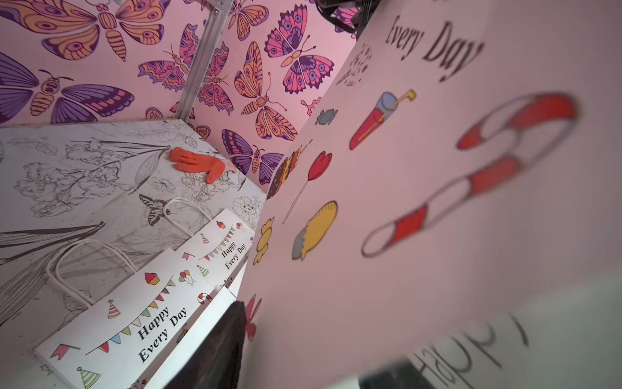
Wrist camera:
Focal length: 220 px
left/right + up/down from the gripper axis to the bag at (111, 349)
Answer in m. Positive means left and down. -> (0.269, 0.241)
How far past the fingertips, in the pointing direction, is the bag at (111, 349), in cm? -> 12.0
